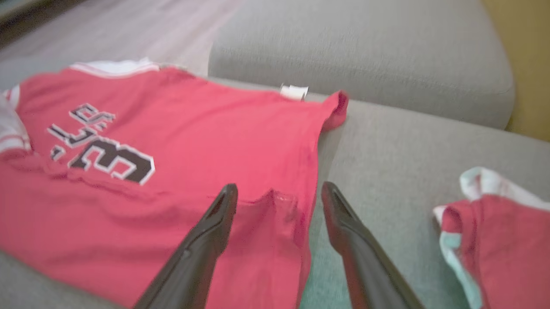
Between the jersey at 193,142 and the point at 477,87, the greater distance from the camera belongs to the point at 477,87.
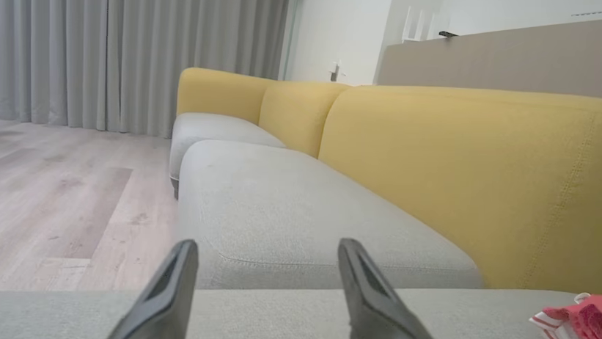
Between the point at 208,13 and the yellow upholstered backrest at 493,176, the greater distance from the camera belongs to the point at 208,13.
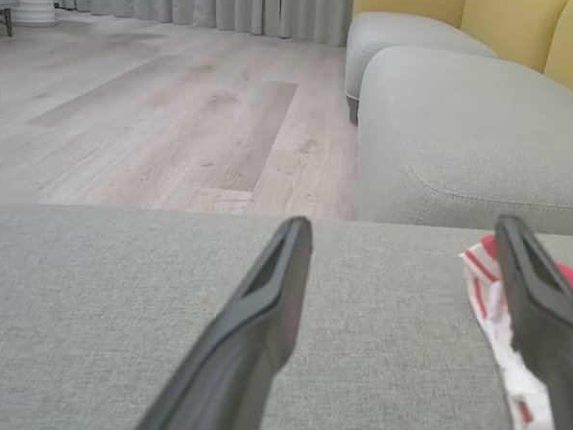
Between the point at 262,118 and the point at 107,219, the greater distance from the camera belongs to the point at 262,118.
